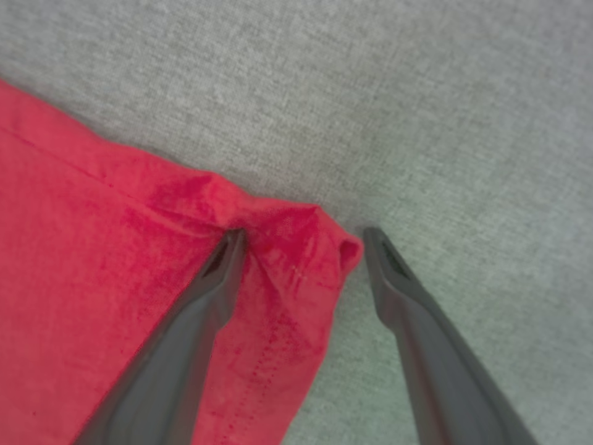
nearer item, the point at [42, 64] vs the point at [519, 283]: the point at [42, 64]
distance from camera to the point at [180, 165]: 9 centimeters
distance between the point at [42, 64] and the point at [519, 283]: 16 centimeters
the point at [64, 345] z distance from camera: 10 centimeters
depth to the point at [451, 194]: 9 centimeters
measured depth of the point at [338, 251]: 9 centimeters
